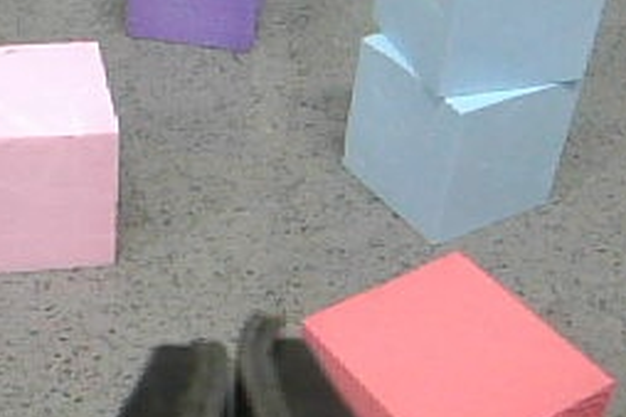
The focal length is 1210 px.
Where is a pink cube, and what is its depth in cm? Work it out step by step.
Pixel: (20, 114)
Edge pixels: (17, 45), (30, 269)
Apparent size = sqrt((30 - 17)^2 + (269 - 45)^2) = 224 px
Actual size: about 8.1 cm
Depth = focal length * actual size / apparent size = 1210 * 8.1 / 224 = 43.8 cm
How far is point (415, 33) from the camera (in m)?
0.44
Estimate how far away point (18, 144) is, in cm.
40.0
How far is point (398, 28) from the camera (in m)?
0.45
